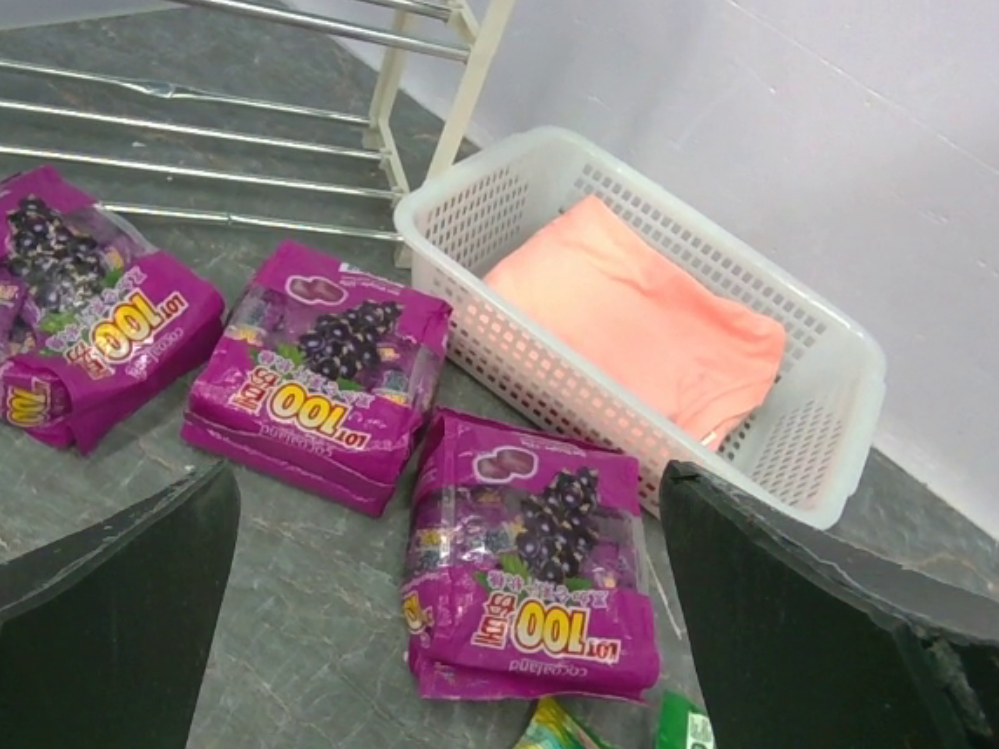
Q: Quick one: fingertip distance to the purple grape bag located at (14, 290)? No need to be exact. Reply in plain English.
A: Around 15 in to the purple grape bag located at (14, 290).
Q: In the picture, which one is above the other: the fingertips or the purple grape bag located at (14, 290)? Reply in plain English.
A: The purple grape bag located at (14, 290) appears above the fingertips in the picture.
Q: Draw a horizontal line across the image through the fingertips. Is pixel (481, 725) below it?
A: Yes.
